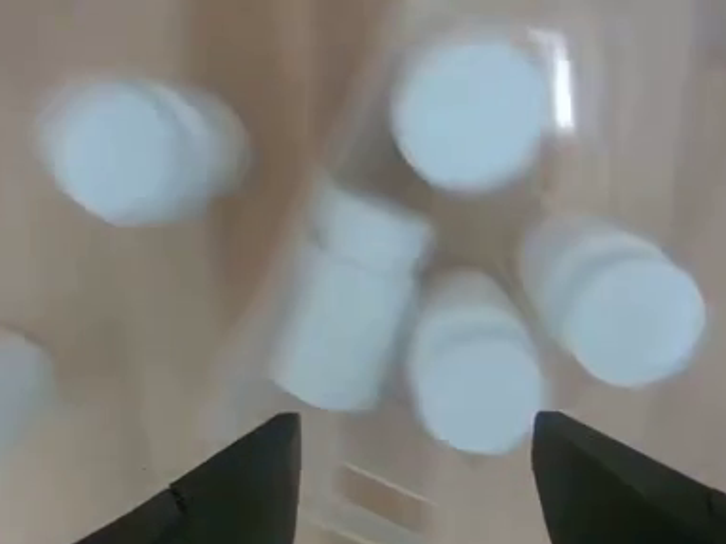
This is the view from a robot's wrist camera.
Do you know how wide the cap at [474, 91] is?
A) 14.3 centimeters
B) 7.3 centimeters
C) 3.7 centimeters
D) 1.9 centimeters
C)
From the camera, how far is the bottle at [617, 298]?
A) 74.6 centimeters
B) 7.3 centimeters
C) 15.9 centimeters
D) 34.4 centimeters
C)
